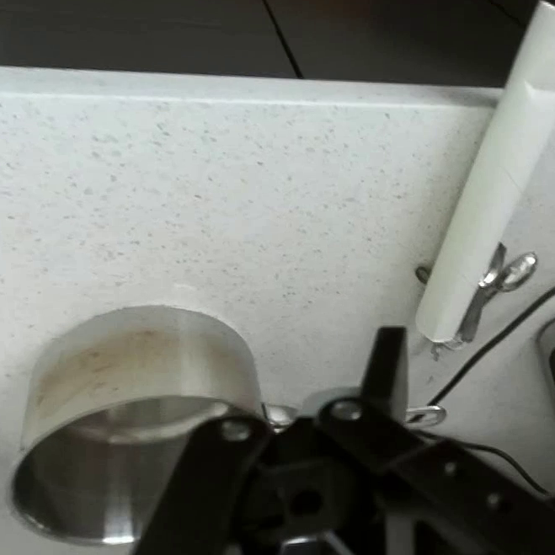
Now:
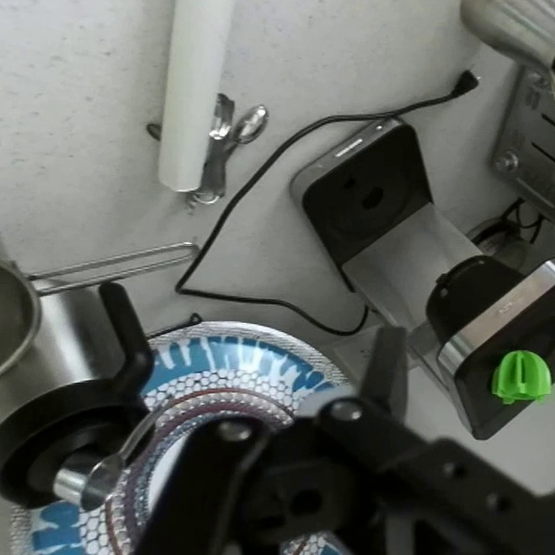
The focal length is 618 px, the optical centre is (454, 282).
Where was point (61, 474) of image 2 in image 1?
out of view
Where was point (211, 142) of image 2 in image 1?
[477, 288]
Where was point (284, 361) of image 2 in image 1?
hidden
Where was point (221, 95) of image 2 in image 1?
[496, 242]
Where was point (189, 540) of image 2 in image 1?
on the gripper
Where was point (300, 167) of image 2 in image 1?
[552, 317]
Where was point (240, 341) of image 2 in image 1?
hidden
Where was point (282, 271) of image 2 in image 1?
[506, 419]
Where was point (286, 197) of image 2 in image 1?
[531, 346]
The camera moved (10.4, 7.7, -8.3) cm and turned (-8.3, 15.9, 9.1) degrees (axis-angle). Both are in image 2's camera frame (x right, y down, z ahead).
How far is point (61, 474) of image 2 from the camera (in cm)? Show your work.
Same point in image 1: out of view, so can't triangulate
Estimated depth ≈ 54.0 cm
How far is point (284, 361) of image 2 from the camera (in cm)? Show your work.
Same point in image 1: hidden, so can't triangulate
Estimated depth ≈ 85.7 cm
